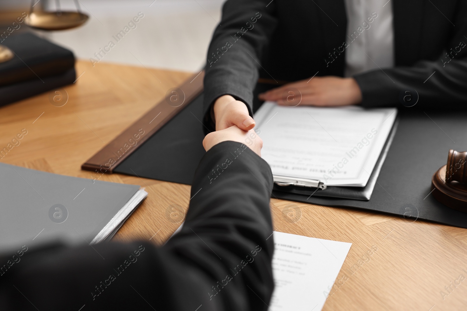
How far is the metal clip of clipboard from me, looking through this camera? Answer: 34.8 in
What's the camera depth reading for the white paper document near (323, 140)? Answer: 38.6 in
Can you tell if the spot at (256, 203) is closer to the camera than the brown leather trim strip near (144, 126)? True or false? Answer: true
Can you see whether the spot at (157, 198) or the spot at (413, 48) is farther from the camera? Answer: the spot at (413, 48)
What is the depth value of the spot at (371, 104)? Answer: 42.7 in
For the log: distance between the brown leather trim strip near (144, 126) and the metal clip of clipboard near (298, 182)? Answer: 13.2 in
